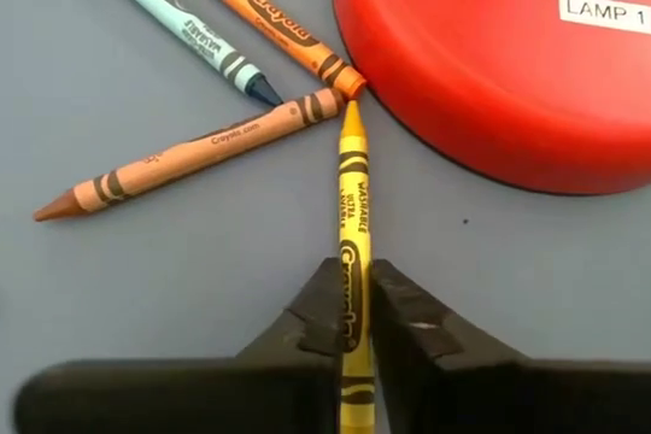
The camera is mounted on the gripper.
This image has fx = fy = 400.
Q1. Out of the yellow crayon at x=358, y=381 and the orange crayon at x=326, y=70, which one is the farther away?
A1. the orange crayon

Q2. Tell me the actual length of the brown crayon at x=199, y=152. No need to be exact.
A2. ~88 millimeters

Q3. Find the real distance, not the image one, between the yellow crayon at x=358, y=381 and the brown crayon at x=199, y=152. No need to be exact.
A3. ~71 millimeters

